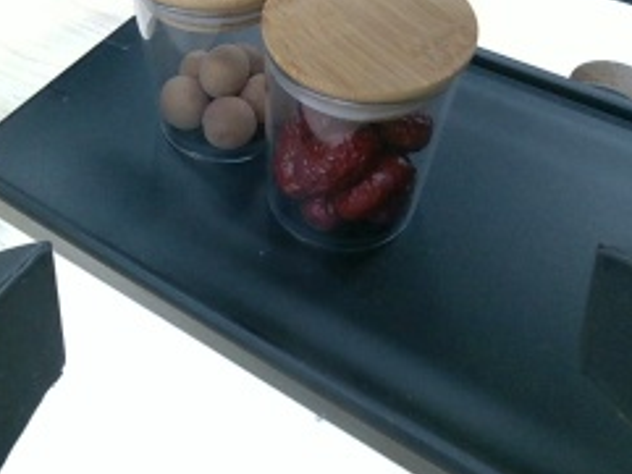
How far is the spot at [6, 72] from where the picture was taken? Give it in inches.

It's roughly 11.7 inches from the lens.

Checking: how far is the spot at [344, 365] from my camera right now? Give it in inches.

Depth: 8.2 inches.

Please report the distance between the lens and the spot at [546, 153]. Give it in inches.

I'd estimate 10.7 inches.

Estimate the distance that separates the spot at [22, 231] and the spot at [6, 72]. Give it in inches.

About 4.5 inches apart.

